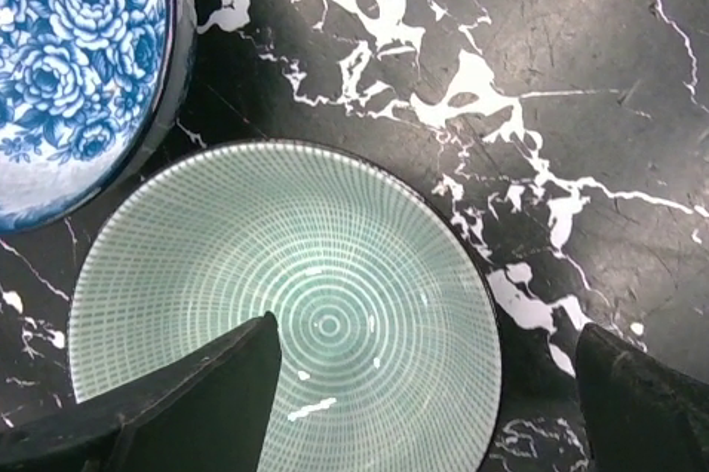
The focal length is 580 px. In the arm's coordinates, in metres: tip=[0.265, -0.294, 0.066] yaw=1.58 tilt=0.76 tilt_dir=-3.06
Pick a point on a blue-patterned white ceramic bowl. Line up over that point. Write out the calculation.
Blue-patterned white ceramic bowl: at (80, 5)
Where the gripper would land: (430, 317)
Error right in the picture ≈ -0.112 m
Error up in the picture ≈ 0.096 m
Picture right, in the arm's axes = (cos(yaw), sin(yaw)) = (cos(1.58), sin(1.58)) = (-0.009, 1.000)
Picture up, in the arm's axes = (-sin(yaw), cos(yaw)) = (-1.000, -0.009)
Move = error right × picture right + error up × picture up = -0.112 × (-0.009, 1.000) + 0.096 × (-1.000, -0.009) = (-0.095, -0.113) m
Goal = tip + move = (0.265, -0.294) + (-0.095, -0.113) = (0.170, -0.407) m
Distance to move = √((-0.095)² + (-0.113)²) = 0.148 m
Already lined up (within 0.02 m)? 0.148 ≥ 0.02, so no
